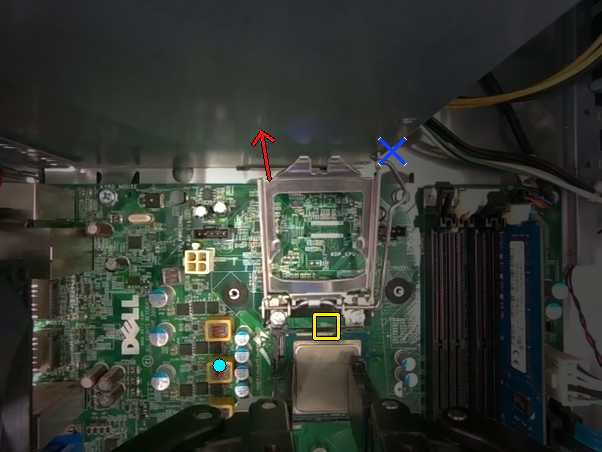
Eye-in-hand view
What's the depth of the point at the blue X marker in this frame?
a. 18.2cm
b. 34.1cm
a. 18.2cm

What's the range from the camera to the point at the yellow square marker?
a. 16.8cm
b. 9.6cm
a. 16.8cm

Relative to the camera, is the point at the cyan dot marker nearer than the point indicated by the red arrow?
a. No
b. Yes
a. No

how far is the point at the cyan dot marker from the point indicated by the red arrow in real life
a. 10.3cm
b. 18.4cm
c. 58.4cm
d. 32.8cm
a. 10.3cm

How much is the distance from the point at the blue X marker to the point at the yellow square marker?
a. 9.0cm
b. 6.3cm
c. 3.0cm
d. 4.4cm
a. 9.0cm

